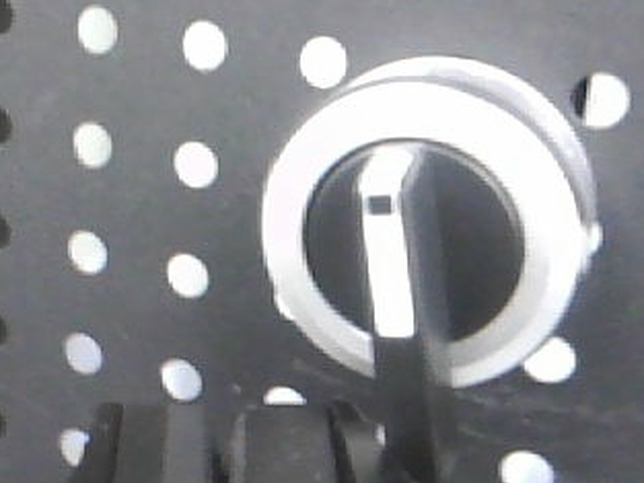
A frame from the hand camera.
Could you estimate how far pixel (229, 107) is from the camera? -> ~143 mm
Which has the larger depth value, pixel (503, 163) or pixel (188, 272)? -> pixel (188, 272)
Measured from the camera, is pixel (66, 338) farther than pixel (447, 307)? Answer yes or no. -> yes
